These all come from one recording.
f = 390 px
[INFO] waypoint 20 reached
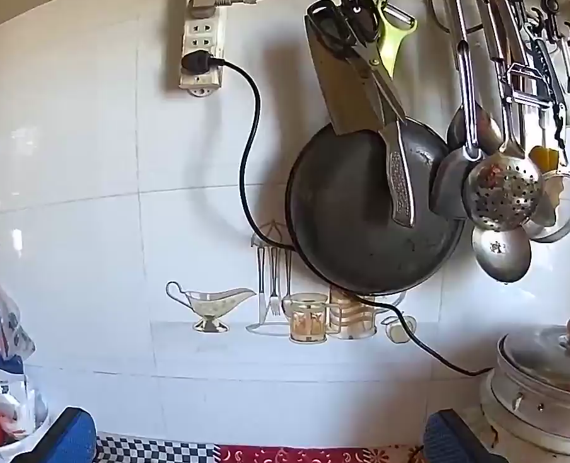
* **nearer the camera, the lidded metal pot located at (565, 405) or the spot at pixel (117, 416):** lidded metal pot located at (565, 405)
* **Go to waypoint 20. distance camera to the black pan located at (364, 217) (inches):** 18.3
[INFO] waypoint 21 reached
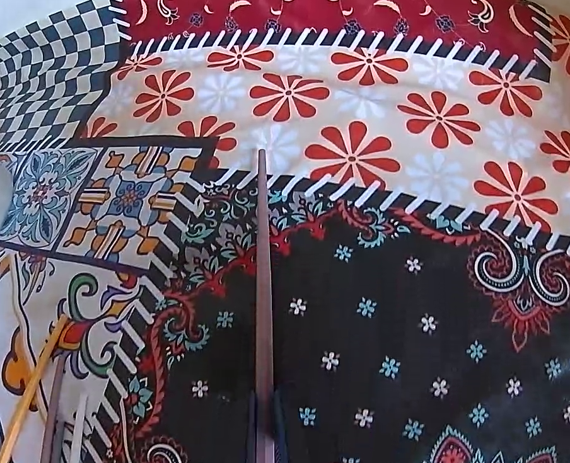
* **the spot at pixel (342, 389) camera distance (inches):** 4.7
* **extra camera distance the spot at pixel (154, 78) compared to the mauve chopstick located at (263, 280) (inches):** 3.1
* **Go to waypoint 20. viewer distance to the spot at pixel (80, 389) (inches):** 23.2
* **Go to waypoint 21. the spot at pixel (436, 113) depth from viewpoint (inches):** 6.8
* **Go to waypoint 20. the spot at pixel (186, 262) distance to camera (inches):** 21.9
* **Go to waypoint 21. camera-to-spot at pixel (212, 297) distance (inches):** 5.6
